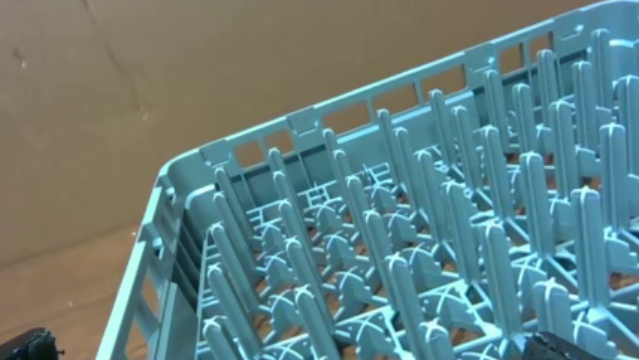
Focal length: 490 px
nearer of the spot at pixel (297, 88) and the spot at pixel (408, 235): spot at pixel (408, 235)
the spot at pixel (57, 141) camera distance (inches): 23.0
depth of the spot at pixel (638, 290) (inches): 11.6
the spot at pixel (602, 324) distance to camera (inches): 11.0
